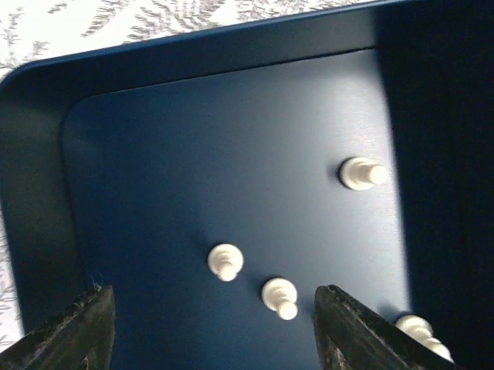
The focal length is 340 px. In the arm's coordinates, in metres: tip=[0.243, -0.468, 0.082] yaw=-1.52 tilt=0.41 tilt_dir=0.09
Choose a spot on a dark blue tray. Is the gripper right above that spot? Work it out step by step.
Dark blue tray: pixel (174, 140)
Spot straight below the gripper: (215, 255)
Offset right in the picture ≈ -0.018 m
Offset up in the picture ≈ 0.054 m
Picture right, in the arm's axes = (cos(yaw), sin(yaw)) = (cos(-1.52), sin(-1.52)) = (0.051, -0.999)
Picture up, in the arm's axes = (-sin(yaw), cos(yaw)) = (0.999, 0.051)
Move = offset right × picture right + offset up × picture up = -0.018 × (0.051, -0.999) + 0.054 × (0.999, 0.051) = (0.053, 0.021) m
New position = tip + move = (0.243, -0.468) + (0.053, 0.021) = (0.296, -0.447) m
Distance to move = √(0.053² + 0.021²) = 0.057 m
Lined up (within 0.02 m)? 0.057 ≥ 0.02, so no
